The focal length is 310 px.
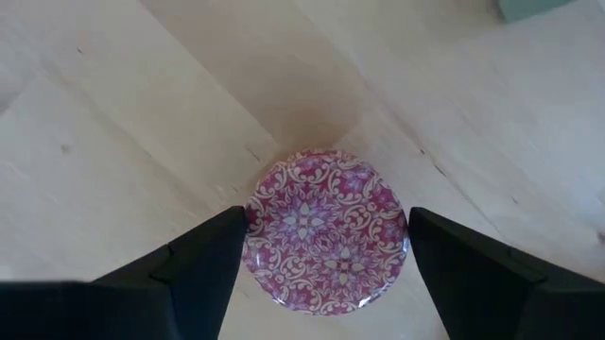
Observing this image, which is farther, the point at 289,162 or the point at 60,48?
the point at 60,48

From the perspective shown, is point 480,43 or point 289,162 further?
point 480,43

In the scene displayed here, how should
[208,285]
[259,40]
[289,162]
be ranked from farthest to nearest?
[259,40] > [289,162] > [208,285]

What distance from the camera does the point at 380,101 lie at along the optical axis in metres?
0.14

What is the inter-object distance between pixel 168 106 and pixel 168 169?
0.03 metres

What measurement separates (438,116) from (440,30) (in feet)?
0.12

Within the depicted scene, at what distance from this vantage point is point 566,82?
0.449 feet

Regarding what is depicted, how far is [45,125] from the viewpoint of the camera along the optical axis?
14.0 centimetres

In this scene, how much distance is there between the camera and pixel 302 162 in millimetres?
102

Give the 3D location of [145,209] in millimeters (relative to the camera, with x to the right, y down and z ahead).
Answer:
(-76, 20, 149)

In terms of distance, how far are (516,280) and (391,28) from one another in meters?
0.11

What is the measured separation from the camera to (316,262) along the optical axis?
106mm

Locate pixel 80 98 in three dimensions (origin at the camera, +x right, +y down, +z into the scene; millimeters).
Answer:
(-99, -31, 137)

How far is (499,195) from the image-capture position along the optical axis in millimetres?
148

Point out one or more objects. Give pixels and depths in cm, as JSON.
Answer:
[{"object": "small pink-and-white patterned round tin", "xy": [325, 229], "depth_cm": 10.4}]

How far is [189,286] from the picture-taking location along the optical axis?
65 mm

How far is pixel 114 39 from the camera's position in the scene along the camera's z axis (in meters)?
0.13

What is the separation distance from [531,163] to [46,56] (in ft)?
0.74
